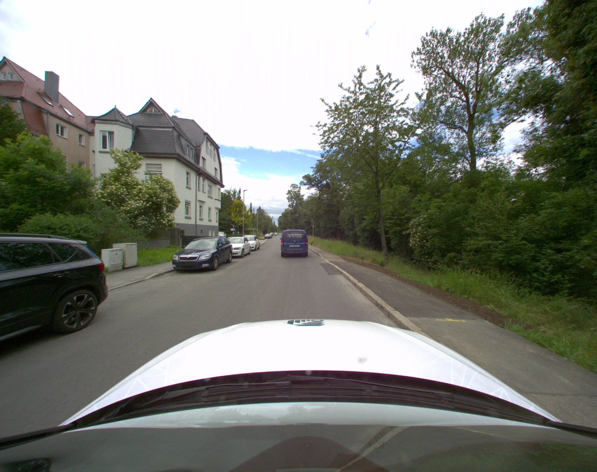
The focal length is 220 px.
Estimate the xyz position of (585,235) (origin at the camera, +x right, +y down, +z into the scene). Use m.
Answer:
(6.00, 0.02, 4.74)

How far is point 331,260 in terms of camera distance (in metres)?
12.8

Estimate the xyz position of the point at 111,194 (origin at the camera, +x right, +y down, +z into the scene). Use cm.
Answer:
(-1320, -275, 1541)

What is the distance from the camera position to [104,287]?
4.25 metres

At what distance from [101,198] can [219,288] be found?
14.9 metres

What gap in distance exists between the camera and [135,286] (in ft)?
22.0

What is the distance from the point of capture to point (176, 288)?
640cm

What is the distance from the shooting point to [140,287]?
6.68 meters

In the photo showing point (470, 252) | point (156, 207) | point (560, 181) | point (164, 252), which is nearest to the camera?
point (560, 181)

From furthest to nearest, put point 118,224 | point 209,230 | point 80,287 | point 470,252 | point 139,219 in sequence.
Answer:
point 209,230
point 139,219
point 470,252
point 118,224
point 80,287

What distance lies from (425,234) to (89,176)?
21.6 m

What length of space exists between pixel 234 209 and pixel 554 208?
169 ft

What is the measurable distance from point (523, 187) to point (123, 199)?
88.1 feet

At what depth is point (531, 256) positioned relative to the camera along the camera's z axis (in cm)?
1130

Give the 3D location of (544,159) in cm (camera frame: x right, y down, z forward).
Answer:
(649, -199, 599)

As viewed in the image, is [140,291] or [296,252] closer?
[140,291]

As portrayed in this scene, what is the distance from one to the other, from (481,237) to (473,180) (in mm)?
10406

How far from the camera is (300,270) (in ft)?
30.8

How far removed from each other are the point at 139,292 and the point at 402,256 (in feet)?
71.8

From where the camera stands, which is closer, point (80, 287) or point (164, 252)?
point (80, 287)

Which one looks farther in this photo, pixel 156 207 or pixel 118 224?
pixel 156 207

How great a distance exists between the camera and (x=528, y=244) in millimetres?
10281

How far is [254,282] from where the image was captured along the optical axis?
7.14m
